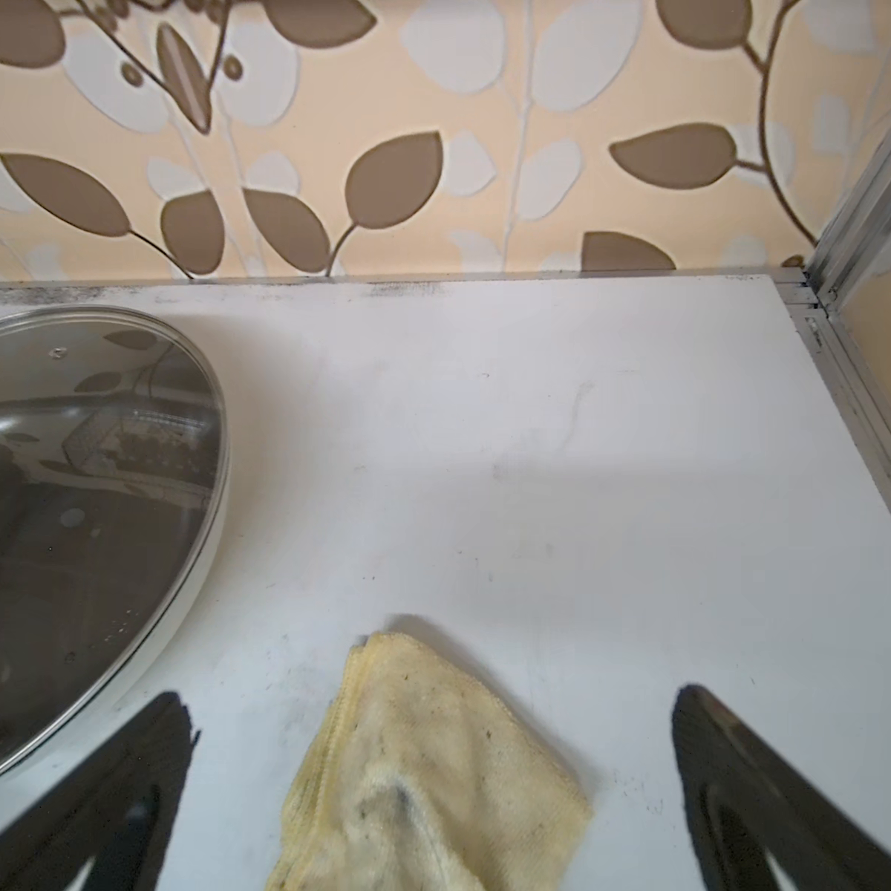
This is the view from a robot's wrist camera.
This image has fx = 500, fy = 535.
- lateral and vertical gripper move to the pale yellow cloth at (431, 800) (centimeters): 0.6 right, 17.6 down
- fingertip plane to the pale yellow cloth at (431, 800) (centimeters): 8.6
